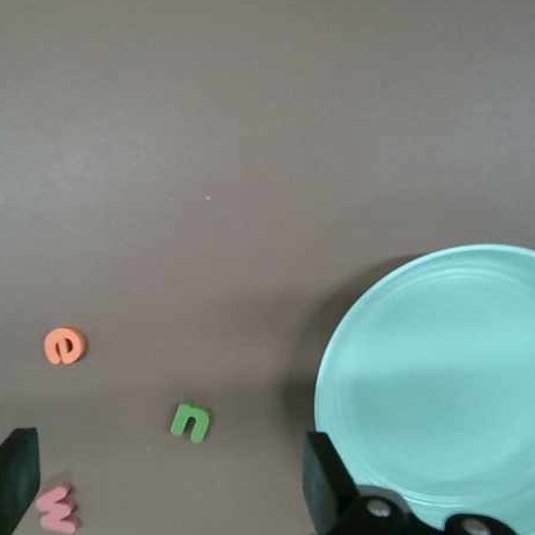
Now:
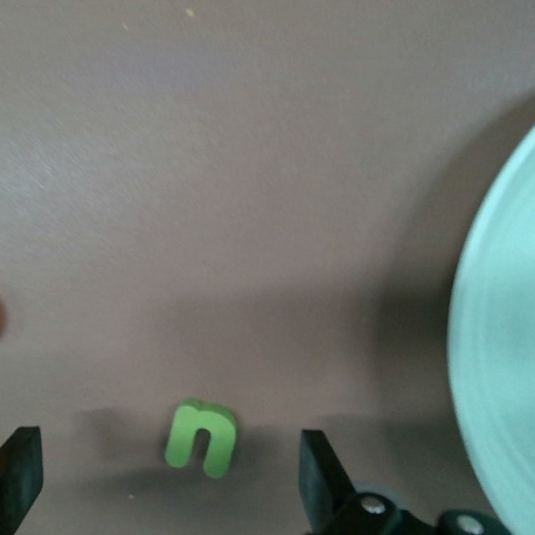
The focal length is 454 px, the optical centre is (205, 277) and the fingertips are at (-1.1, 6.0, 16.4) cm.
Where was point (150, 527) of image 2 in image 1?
[158, 466]
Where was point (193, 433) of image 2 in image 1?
[186, 419]
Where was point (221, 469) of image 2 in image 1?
[199, 438]
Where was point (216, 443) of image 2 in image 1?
[198, 425]
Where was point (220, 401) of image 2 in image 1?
[202, 403]
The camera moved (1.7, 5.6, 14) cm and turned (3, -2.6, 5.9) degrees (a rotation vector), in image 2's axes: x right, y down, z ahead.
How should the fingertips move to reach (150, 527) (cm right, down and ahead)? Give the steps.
Match in image 1: (158, 466)
Lens distortion: small
Corrected for the turn = (158, 466) rotated by (-3, 2.6, -5.9) degrees = (199, 497)
Parallax in x = 199 - 150 = 49 px
Pixels from centre = 199 - 205 = -6 px
Depth = (focal length × move right - pixels from centre × move ahead) / parallax = (454 × 1.7 - (-6) × 14) / 49 = (771.8 - (-84)) / 49 = 855.8 / 49 = 17.5 cm
Right of the camera = (x - centre x) × depth / focal length = (150 - 205) × 17.5 / 454 = -2.1 cm
Down from the camera = (y - centre y) × depth / focal length = (527 - 277) × 17.5 / 454 = 9.6 cm
Offset = (right, down, depth) - fingertips = (-2.1, 9.6, 17.5) - (-1.1, 6.0, 16.4) = (-1.0, 3.6, 1.1) cm
Would closing now pinch that exact spot? no
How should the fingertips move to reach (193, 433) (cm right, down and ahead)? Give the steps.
Match in image 1: (186, 419)
Lens distortion: small
Corrected for the turn = (186, 419) rotated by (-3, 2.6, -5.9) degrees = (223, 446)
Parallax in x = 223 - 193 = 30 px
Pixels from centre = 223 - 205 = 18 px
Depth = (focal length × move right - pixels from centre × move ahead) / parallax = (454 × 1.7 - 18 × 14) / 30 = (771.8 - 252) / 30 = 519.8 / 30 = 17.3 cm
Right of the camera = (x - centre x) × depth / focal length = (193 - 205) × 17.3 / 454 = -0.5 cm
Down from the camera = (y - centre y) × depth / focal length = (433 - 277) × 17.3 / 454 = 5.9 cm
Offset = (right, down, depth) - fingertips = (-0.5, 5.9, 17.3) - (-1.1, 6.0, 16.4) = (0.6, -0.1, 0.9) cm
Would closing now pinch that exact spot? maybe
